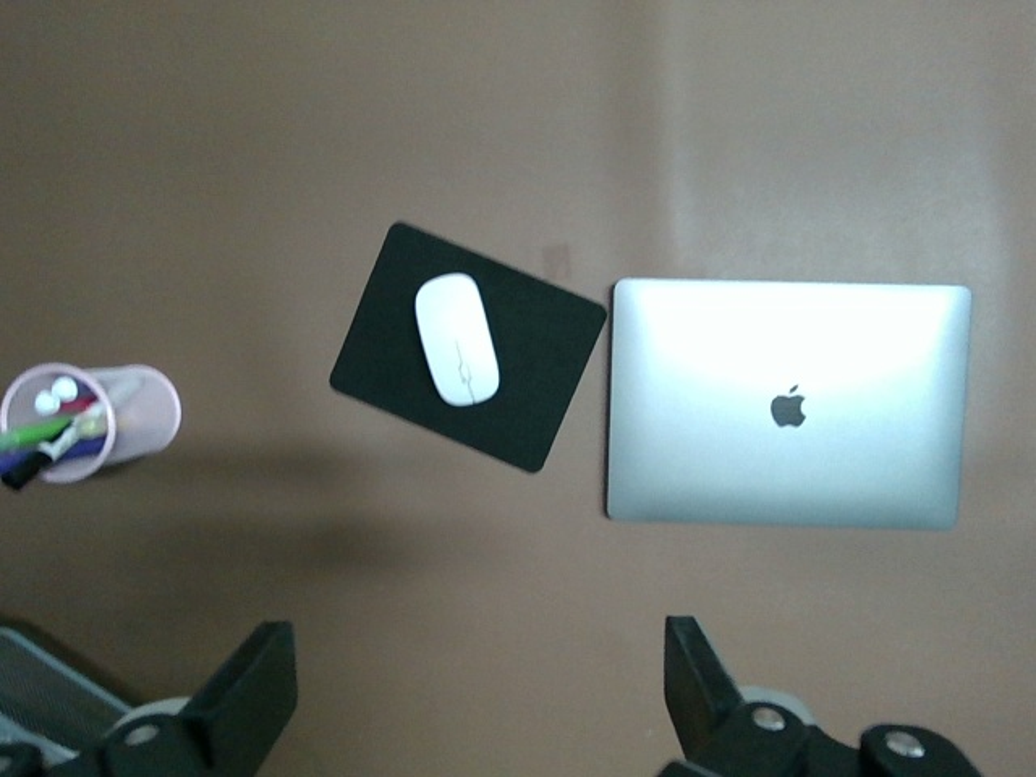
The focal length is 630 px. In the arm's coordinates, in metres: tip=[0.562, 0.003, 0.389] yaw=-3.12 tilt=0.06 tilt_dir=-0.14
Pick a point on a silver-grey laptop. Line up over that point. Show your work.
Silver-grey laptop: pixel (774, 403)
Where the gripper would land: (538, 430)
Gap right in the image ≈ 0.204 m
Gap up in the image ≈ 0.022 m
Image right, in the arm's axes = (cos(yaw), sin(yaw)) = (cos(-3.12), sin(-3.12)) = (-1.000, -0.022)
Image up, in the arm's axes = (-sin(yaw), cos(yaw)) = (0.022, -1.000)
Move = gap right * image right + gap up * image up = 0.204 * (-1.000, -0.022) + 0.022 * (0.022, -1.000) = (-0.204, -0.026) m
Goal = tip + move = (0.562, 0.003) + (-0.204, -0.026) = (0.358, -0.023) m
Distance to move = sqrt((-0.204)^2 + (-0.026)^2) = 0.206 m
Lined up before the move (within 0.02 m)? 0.206 >= 0.02, so no
